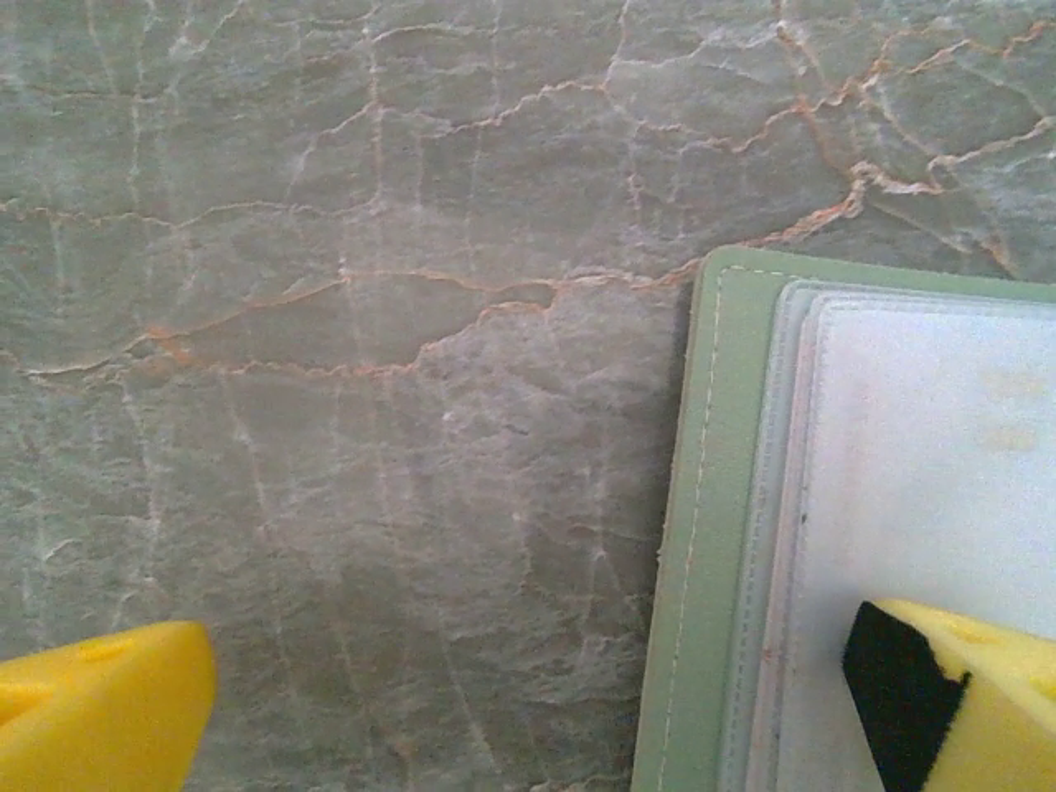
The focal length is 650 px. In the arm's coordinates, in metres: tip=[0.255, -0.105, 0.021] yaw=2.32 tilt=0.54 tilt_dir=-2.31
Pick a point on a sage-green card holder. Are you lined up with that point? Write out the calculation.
Sage-green card holder: pixel (756, 297)
Going straight down, the gripper lands at: (533, 614)
Gap right in the picture: about 0.036 m
Gap up in the picture: about 0.049 m
Picture right, in the arm's axes = (cos(yaw), sin(yaw)) = (cos(2.32), sin(2.32)) = (-0.681, 0.732)
Picture up, in the arm's axes = (-sin(yaw), cos(yaw)) = (-0.732, -0.681)
Move = gap right * picture right + gap up * picture up = 0.036 * (-0.681, 0.732) + 0.049 * (-0.732, -0.681) = (-0.060, -0.007) m
Target = tip + move = (0.255, -0.105) + (-0.060, -0.007) = (0.195, -0.112) m
Distance to move = sqrt((-0.060)^2 + (-0.007)^2) = 0.060 m
Lined up (within 0.02 m)? 0.060 >= 0.02, so no
